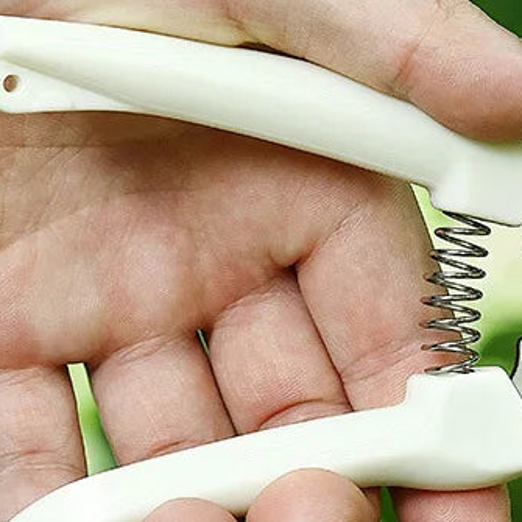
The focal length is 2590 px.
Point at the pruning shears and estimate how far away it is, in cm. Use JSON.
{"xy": [452, 399], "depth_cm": 47.1}
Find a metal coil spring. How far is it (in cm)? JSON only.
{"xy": [457, 292], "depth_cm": 49.2}
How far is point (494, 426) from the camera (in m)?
0.475
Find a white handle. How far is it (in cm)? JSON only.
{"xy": [267, 109], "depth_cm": 47.6}
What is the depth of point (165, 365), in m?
0.530
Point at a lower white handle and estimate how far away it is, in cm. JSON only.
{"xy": [245, 465], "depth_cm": 47.0}
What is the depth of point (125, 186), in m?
0.528
